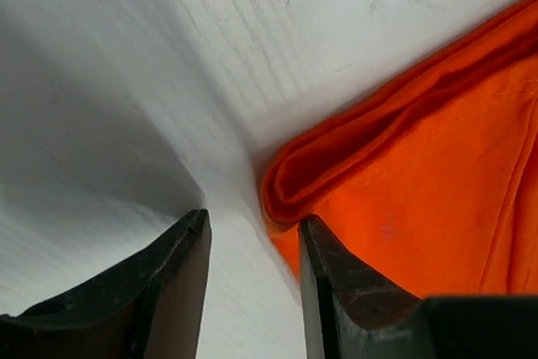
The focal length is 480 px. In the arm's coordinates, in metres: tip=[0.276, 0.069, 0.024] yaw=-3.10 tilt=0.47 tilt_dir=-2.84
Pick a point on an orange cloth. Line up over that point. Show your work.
Orange cloth: pixel (500, 168)
Going straight down, the gripper lands at: (240, 203)
Error right in the image ≈ 0.109 m
Error up in the image ≈ -0.020 m (as if seen from straight overhead; perspective puts the point's pixel above the landing spot)
Image right, in the arm's axes = (cos(yaw), sin(yaw)) = (cos(-3.10), sin(-3.10)) = (-0.999, -0.042)
Image up, in the arm's axes = (-sin(yaw), cos(yaw)) = (0.042, -0.999)
Move = error right · image right + error up · image up = 0.109 · (-0.999, -0.042) + (-0.020) · (0.042, -0.999) = (-0.110, 0.015) m
New position = tip + move = (0.276, 0.069) + (-0.110, 0.015) = (0.166, 0.084) m
Length of the move = √((-0.110)² + 0.015²) = 0.111 m
Lined up before moving (within 0.02 m)? 0.111 ≥ 0.02, so no
